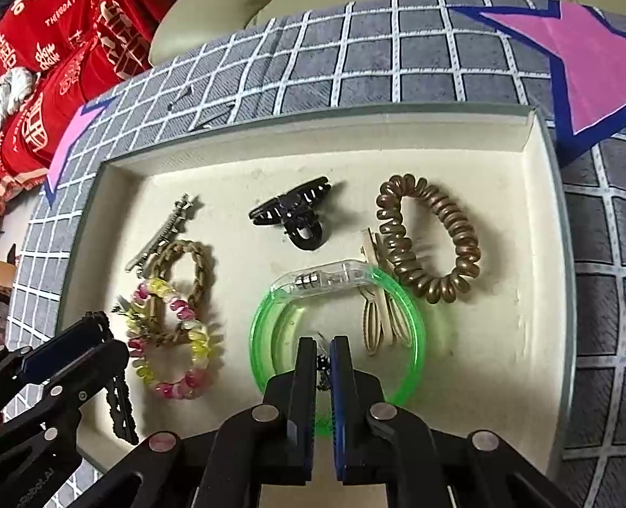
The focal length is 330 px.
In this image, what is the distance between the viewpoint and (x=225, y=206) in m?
0.19

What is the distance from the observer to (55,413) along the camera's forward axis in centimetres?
9.4

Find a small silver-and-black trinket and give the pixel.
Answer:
(323,364)

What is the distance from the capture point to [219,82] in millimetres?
245

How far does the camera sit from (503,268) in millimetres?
130

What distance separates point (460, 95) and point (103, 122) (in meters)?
0.38

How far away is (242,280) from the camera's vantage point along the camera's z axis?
0.563ft

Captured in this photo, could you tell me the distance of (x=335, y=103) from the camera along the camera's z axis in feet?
0.63

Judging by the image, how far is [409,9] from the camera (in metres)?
0.20

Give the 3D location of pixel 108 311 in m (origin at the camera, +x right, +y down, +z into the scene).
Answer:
(-0.149, 0.040, 0.206)

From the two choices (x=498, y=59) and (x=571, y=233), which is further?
(x=498, y=59)

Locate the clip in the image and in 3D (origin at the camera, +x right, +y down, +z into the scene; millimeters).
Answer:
[121,409], at (-112, 89, 155)

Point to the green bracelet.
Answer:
(412, 323)

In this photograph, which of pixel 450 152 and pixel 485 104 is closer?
pixel 485 104

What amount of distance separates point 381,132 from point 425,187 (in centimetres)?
3.7

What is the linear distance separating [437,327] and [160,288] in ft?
0.47

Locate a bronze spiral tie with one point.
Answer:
[437, 242]

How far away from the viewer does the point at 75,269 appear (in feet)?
0.65

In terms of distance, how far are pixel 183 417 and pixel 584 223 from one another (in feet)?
0.77

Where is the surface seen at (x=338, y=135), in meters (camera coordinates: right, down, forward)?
(0.013, -0.061, 0.164)

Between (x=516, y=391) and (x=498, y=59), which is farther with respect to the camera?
(x=498, y=59)
